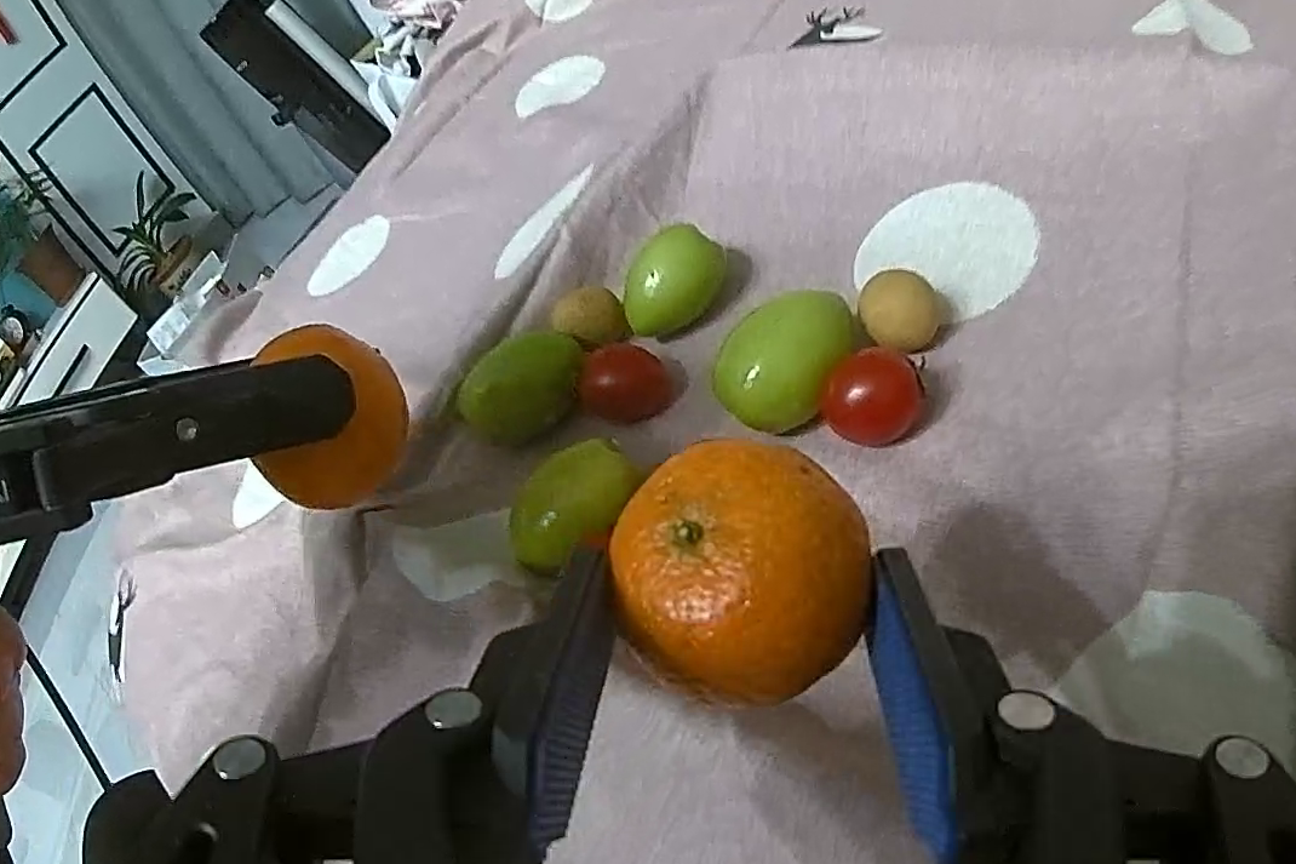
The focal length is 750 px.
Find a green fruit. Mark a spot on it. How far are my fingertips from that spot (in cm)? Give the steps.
Where the fingertips would meet: at (753, 585), depth ≈ 12.9 cm
Green fruit: at (773, 364), depth ≈ 21.7 cm
Forward = object depth − fingertip depth = 21.7 − 12.9 = 8.8 cm
Right of the fingertips ≈ 0.7 cm
Down from the fingertips ≈ -4.1 cm
Straight-line distance = √(forward² + right² + down²) = √(8.8² + 0.7² + (-4.1)²) = 9.7 cm
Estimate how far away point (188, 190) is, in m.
1.890
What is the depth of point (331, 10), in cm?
127.6
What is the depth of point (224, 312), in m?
0.480
